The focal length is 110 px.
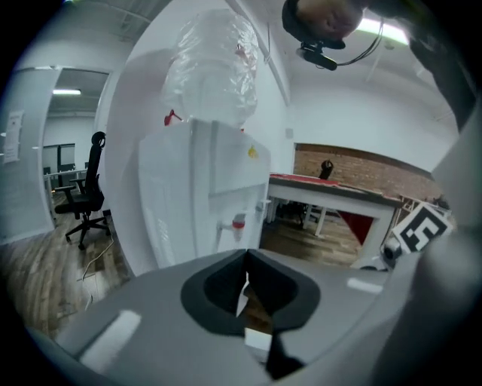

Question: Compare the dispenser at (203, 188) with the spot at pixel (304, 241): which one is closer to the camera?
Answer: dispenser at (203, 188)

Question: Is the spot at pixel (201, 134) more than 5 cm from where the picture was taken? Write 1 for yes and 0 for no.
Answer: 1

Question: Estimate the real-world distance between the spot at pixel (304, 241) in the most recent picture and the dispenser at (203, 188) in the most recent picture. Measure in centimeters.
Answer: 138.5

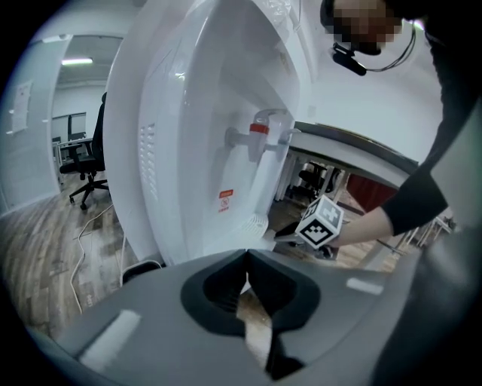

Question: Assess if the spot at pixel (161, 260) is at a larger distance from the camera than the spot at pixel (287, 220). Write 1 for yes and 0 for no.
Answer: 0

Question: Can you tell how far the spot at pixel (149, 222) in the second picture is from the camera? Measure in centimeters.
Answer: 31.5

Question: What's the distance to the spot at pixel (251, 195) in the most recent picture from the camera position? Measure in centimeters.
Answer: 28.5

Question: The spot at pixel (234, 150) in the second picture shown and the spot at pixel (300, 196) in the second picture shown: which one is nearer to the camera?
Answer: spot at pixel (234, 150) in the second picture shown

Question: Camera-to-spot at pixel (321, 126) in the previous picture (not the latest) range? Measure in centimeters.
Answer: 166.4

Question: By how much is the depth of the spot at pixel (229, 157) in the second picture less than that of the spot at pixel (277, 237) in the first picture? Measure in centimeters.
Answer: 107.1

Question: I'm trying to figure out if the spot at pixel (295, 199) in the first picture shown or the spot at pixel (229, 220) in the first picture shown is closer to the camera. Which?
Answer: spot at pixel (229, 220) in the first picture shown

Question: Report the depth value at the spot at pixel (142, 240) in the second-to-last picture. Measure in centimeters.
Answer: 28.0

